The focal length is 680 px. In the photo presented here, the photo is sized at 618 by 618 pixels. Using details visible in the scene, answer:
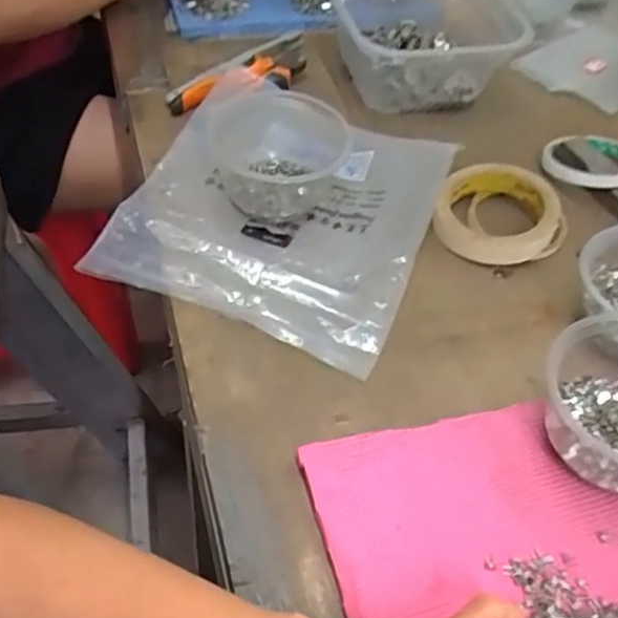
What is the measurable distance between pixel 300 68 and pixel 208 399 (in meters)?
0.383

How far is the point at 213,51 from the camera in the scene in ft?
2.283

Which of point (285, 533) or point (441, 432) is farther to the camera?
point (441, 432)

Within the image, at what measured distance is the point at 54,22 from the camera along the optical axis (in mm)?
726

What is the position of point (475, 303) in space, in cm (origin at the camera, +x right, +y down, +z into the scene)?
(13.1, -0.3, 54.4)

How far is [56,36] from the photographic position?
0.742 metres

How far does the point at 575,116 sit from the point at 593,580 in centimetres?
47.5

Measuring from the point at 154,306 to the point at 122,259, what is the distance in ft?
2.603

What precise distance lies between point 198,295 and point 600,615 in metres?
0.334

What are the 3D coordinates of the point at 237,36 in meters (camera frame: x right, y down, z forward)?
(-0.075, -0.282, 0.727)

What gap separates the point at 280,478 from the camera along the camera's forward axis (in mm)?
421

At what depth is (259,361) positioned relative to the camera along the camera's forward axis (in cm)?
47.5

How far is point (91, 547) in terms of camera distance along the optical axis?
324 millimetres

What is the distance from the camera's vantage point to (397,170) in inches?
23.69

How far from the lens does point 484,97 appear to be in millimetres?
694

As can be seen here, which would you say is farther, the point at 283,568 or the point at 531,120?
the point at 531,120

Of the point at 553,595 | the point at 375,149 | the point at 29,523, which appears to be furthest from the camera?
the point at 375,149

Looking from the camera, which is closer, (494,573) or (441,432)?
(494,573)

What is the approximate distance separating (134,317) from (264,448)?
93.5cm

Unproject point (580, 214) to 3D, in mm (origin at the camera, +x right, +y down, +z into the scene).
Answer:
(242, -83, 630)

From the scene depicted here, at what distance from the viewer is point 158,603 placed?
0.305 metres

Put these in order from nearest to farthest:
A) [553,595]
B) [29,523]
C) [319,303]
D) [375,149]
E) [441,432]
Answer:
[29,523], [553,595], [441,432], [319,303], [375,149]
